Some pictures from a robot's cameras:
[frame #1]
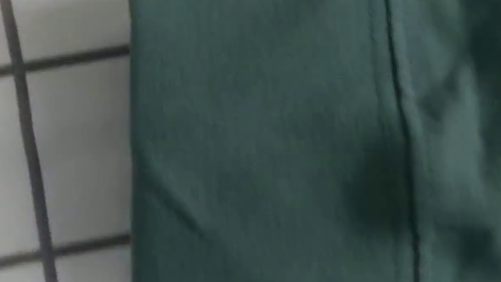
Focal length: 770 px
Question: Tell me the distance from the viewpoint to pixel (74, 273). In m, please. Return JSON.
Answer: {"result_m": 0.161}

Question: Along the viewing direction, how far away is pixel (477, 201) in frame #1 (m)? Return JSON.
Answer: {"result_m": 0.161}

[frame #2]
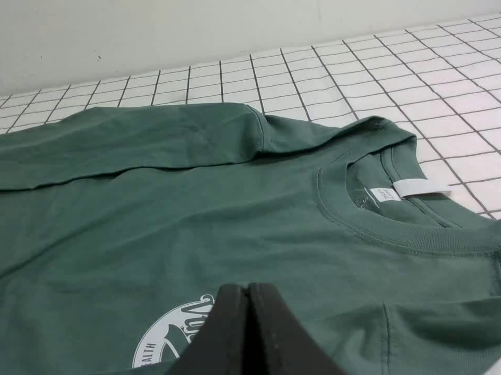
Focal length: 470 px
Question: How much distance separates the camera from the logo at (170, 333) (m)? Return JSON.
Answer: {"result_m": 0.298}

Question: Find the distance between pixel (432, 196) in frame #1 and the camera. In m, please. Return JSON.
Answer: {"result_m": 0.157}

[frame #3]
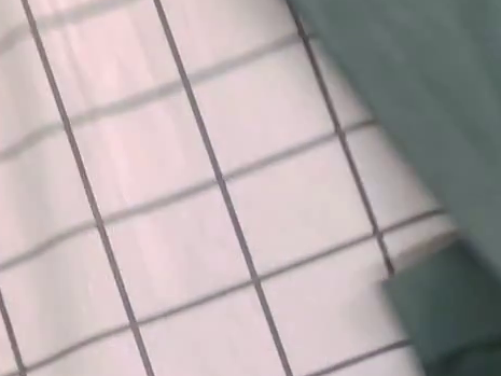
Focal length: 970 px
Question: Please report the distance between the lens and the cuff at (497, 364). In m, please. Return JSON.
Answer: {"result_m": 0.328}

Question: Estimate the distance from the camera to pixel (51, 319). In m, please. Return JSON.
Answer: {"result_m": 0.362}

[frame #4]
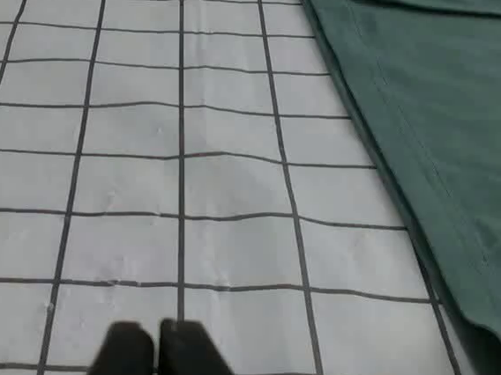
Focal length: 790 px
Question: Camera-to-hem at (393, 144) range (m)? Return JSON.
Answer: {"result_m": 0.387}

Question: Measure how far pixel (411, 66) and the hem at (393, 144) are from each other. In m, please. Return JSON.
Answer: {"result_m": 0.073}

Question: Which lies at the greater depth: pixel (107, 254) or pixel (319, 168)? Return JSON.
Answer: {"result": "pixel (319, 168)"}

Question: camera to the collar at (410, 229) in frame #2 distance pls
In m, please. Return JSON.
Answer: {"result_m": 0.349}

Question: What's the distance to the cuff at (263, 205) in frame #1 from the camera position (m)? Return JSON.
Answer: {"result_m": 0.152}

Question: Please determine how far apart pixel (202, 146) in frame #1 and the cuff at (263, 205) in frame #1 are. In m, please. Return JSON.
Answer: {"result_m": 0.017}

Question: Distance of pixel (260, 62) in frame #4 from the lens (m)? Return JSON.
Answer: {"result_m": 0.438}

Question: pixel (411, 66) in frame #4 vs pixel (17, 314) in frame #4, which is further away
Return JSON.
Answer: {"result": "pixel (411, 66) in frame #4"}

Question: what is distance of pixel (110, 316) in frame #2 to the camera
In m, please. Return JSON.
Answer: {"result_m": 0.318}

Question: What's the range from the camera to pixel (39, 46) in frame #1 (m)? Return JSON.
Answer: {"result_m": 0.172}

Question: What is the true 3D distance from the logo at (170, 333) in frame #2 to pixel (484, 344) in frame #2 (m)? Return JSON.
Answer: {"result_m": 0.182}

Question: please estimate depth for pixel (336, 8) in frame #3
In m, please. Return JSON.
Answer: {"result_m": 0.363}

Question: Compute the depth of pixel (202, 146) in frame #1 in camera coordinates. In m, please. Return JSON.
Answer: {"result_m": 0.154}

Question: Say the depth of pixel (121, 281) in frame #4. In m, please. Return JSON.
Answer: {"result_m": 0.301}

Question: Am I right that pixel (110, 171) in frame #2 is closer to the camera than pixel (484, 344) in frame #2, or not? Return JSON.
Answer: {"result": false}

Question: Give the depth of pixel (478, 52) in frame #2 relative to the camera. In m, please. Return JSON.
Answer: {"result_m": 0.614}

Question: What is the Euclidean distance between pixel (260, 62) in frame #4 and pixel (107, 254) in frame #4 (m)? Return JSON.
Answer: {"result_m": 0.171}

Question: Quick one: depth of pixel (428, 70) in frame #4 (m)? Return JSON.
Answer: {"result_m": 0.440}

